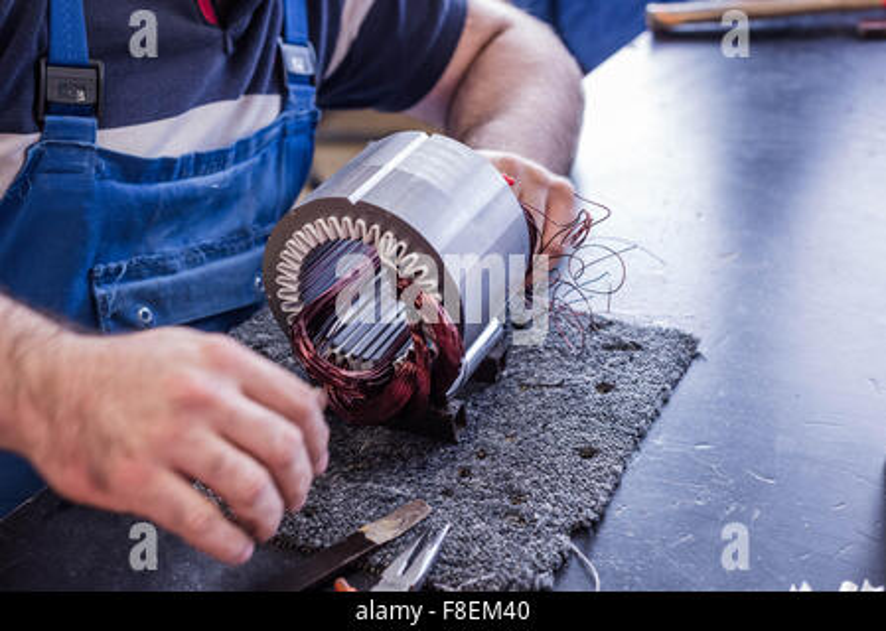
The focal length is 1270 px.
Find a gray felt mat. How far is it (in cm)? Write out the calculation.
Position in the image: (502, 454)
Edges: (277, 541), (695, 355)
Span in pixels = sqrt((695 - 277)^2 + (541 - 355)^2) = 458 px
True span: about 28.1 cm
Depth = focal length * true span / span in pixels = 1270 * 28.1 / 458 = 77.9 cm
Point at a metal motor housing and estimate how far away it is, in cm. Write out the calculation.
Position in the image: (419, 221)
Edges: (287, 215), (527, 237)
Span in pixels = sqrt((527 - 287)^2 + (237 - 215)^2) = 241 px
True span: about 14.8 cm
Depth = focal length * true span / span in pixels = 1270 * 14.8 / 241 = 78.0 cm
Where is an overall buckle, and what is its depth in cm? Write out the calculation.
Position in the image: (70, 85)
Edges: (38, 89), (103, 83)
Span in pixels = sqrt((103 - 38)^2 + (89 - 83)^2) = 65 px
True span: about 4.5 cm
Depth = focal length * true span / span in pixels = 1270 * 4.5 / 65 = 87.9 cm
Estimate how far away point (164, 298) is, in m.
0.95
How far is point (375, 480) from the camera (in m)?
0.77
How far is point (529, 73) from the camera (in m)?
1.25
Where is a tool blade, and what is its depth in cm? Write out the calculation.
Position in the image: (350, 549)
Edges: (271, 590), (427, 505)
Span in pixels = sqrt((427 - 271)^2 + (590 - 505)^2) = 178 px
True span: about 9.8 cm
Depth = focal length * true span / span in pixels = 1270 * 9.8 / 178 = 69.9 cm
